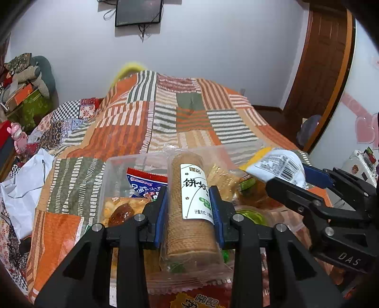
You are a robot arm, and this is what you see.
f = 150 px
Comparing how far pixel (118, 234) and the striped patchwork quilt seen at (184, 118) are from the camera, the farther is the striped patchwork quilt seen at (184, 118).
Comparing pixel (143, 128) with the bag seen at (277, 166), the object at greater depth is pixel (143, 128).
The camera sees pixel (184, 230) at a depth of 7.6 cm.
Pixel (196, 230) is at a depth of 7.6 cm.
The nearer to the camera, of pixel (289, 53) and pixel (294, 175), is pixel (294, 175).
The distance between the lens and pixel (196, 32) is 102.6 cm.
